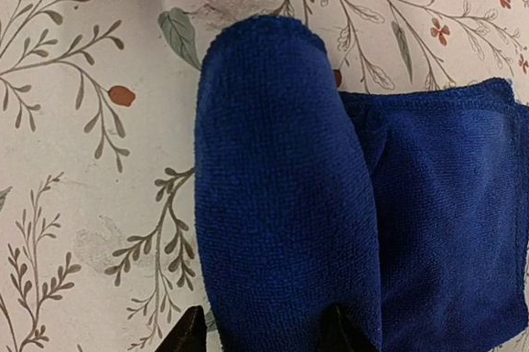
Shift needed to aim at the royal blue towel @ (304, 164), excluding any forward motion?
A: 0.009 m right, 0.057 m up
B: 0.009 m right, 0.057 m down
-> A: 0.009 m right, 0.057 m up
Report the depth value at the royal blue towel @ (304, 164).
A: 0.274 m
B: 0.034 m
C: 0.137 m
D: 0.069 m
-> D: 0.069 m
